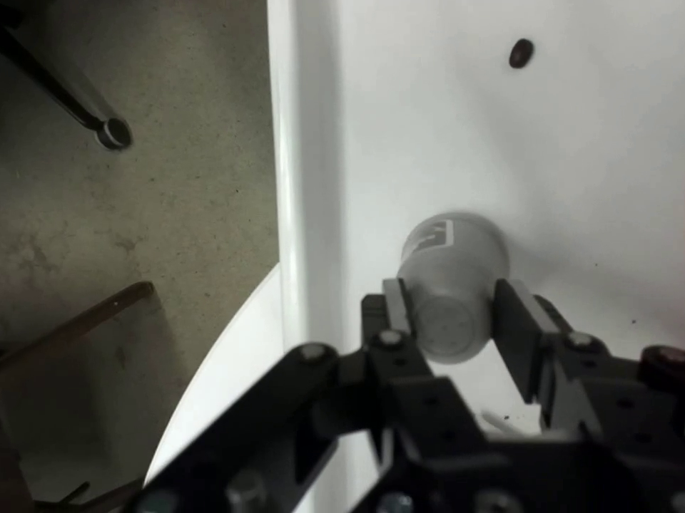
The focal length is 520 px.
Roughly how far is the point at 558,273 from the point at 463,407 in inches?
5.39

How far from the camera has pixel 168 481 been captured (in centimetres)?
8.4

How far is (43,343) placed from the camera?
3.037 ft

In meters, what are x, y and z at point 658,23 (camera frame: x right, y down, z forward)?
(0.116, -0.085, 0.189)

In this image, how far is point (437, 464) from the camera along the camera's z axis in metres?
0.08

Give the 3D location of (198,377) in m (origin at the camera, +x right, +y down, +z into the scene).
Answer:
(-0.080, 0.068, 0.295)

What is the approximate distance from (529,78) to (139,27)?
1.09 meters

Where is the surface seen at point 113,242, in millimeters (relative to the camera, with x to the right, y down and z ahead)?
(-529, -32, 1220)

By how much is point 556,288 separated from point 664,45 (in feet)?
0.32

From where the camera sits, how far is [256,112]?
1049mm

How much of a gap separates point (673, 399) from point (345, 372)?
0.07 metres

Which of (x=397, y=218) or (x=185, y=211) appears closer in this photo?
(x=397, y=218)

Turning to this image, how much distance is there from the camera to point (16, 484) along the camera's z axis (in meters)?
0.88

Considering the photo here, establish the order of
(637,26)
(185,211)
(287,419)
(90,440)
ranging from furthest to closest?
1. (90,440)
2. (185,211)
3. (637,26)
4. (287,419)

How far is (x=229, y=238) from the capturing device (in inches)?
44.11

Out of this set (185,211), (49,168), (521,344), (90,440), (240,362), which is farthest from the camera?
(90,440)

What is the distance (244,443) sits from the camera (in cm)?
9.2

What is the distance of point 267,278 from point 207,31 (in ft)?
3.07

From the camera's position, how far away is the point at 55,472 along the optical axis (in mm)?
1388

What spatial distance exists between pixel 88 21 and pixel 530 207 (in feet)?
3.95

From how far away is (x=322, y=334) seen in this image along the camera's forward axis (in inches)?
9.72

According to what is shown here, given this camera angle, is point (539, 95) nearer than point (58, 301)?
Yes

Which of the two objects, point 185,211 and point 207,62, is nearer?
point 207,62
